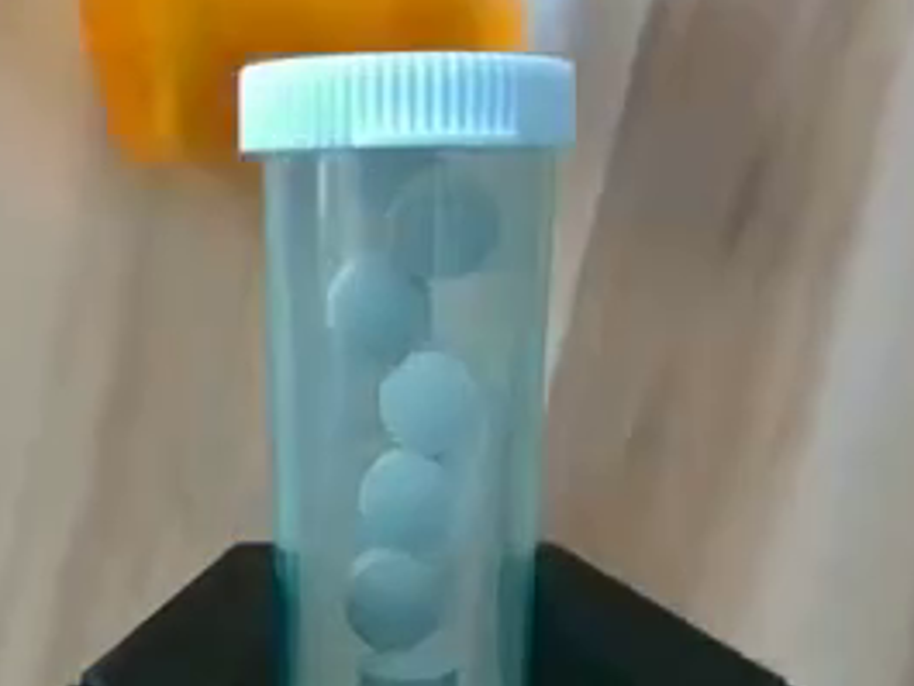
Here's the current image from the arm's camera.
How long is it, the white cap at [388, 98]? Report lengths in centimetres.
I'd put the white cap at [388, 98] at 2.6 centimetres.
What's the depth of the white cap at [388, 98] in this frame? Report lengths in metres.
About 0.082 metres.
